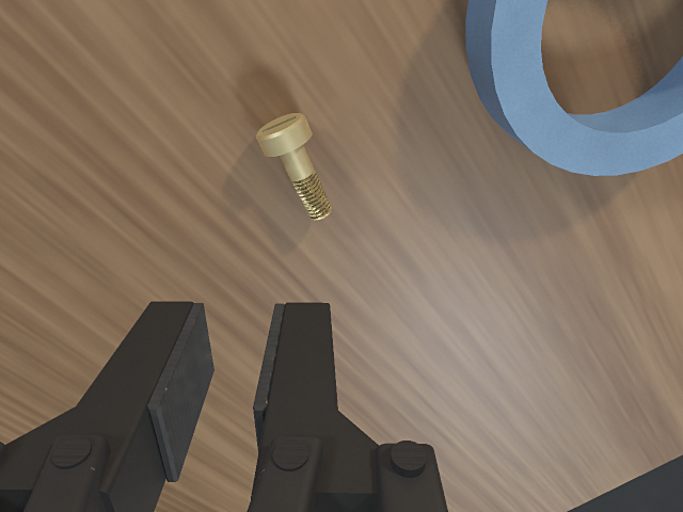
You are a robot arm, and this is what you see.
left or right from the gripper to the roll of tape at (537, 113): Right
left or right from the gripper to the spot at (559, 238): Right
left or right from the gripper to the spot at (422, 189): Right
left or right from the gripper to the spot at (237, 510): Left
